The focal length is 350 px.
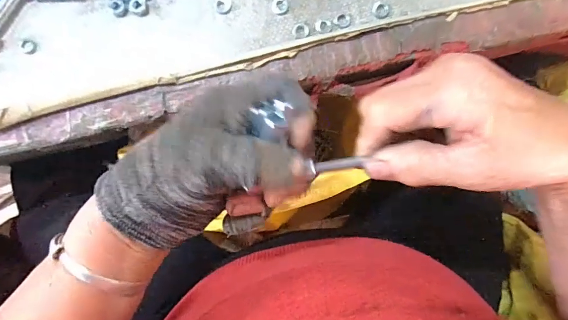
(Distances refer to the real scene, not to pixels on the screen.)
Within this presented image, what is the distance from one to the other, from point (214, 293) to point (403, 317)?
6.01 inches

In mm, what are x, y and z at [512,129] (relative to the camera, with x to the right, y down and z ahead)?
(113, -15, 171)

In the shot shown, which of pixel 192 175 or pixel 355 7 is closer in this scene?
pixel 192 175

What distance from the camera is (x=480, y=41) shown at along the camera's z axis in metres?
0.315

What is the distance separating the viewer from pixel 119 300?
0.232 m

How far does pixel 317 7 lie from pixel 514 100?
0.657ft

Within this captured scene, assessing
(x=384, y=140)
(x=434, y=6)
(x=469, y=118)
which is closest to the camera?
(x=469, y=118)

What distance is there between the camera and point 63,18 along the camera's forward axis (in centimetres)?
32.7

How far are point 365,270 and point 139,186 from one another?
0.181 meters

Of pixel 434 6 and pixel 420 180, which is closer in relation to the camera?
pixel 420 180

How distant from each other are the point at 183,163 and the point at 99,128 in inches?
6.87

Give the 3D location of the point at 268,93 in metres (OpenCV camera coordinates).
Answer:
(-0.009, -0.040, 0.215)

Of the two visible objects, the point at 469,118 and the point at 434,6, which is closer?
the point at 469,118

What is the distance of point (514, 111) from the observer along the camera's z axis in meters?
0.170

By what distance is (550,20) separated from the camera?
1.022ft

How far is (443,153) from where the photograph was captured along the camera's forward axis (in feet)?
0.611

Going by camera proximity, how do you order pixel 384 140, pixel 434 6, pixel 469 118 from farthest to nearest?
pixel 434 6, pixel 384 140, pixel 469 118

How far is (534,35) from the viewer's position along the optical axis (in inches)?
12.31

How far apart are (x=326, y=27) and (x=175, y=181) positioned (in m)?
0.207

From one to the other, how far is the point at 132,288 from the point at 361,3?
0.292m

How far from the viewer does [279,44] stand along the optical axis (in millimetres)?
319

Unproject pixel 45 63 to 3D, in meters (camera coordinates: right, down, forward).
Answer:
(-0.210, -0.084, 0.328)

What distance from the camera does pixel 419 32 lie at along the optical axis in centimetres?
31.5
